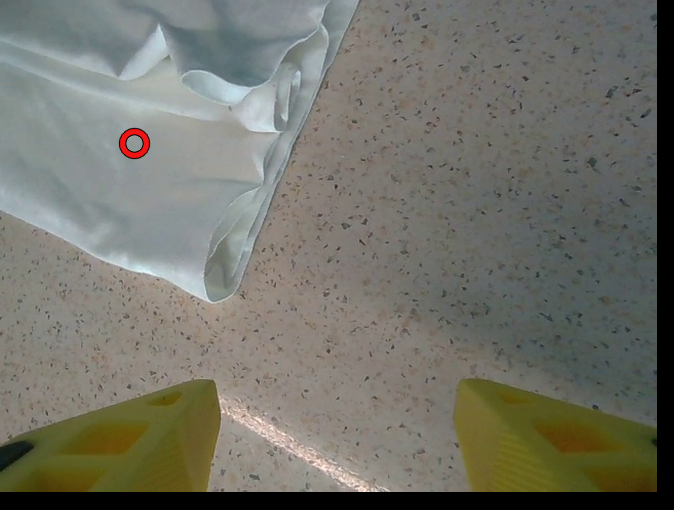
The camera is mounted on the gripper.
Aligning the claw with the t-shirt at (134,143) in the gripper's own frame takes 4.9 in left and 0.9 in up.
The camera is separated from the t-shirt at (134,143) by 9.7 in.
